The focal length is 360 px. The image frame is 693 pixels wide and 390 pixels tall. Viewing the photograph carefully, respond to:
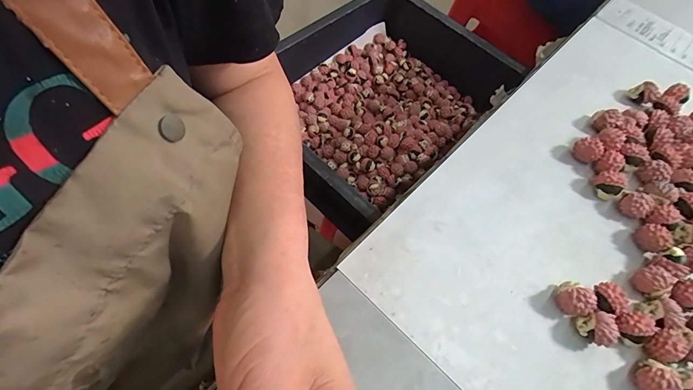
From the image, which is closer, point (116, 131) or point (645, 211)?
point (116, 131)

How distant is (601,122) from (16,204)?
39.1 centimetres

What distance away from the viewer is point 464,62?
2.429ft

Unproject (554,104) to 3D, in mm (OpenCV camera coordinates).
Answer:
(192, -84, 333)

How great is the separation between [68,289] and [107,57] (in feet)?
0.35

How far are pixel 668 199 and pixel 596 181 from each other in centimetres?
4.8

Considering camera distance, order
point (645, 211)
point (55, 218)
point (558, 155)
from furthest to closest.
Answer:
point (558, 155)
point (645, 211)
point (55, 218)

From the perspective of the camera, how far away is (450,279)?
0.789 feet

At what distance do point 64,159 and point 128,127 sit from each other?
27 mm

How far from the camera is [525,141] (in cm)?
30.9

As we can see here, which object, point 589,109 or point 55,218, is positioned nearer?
point 55,218

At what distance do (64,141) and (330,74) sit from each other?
58.8 cm

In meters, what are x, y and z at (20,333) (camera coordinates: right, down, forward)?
(-0.135, 0.057, 0.149)

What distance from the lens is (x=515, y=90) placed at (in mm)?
347

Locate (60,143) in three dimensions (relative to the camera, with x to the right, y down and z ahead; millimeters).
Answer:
(-117, -21, 147)

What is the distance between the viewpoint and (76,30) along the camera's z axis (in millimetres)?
137

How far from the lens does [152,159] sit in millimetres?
166

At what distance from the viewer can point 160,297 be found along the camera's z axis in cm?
21.6

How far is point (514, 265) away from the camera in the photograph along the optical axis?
0.25 meters

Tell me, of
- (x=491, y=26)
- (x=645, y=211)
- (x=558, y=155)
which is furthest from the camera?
(x=491, y=26)

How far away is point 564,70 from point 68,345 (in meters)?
0.44

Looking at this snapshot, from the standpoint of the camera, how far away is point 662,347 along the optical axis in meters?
0.22

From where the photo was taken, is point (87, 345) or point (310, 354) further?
point (87, 345)
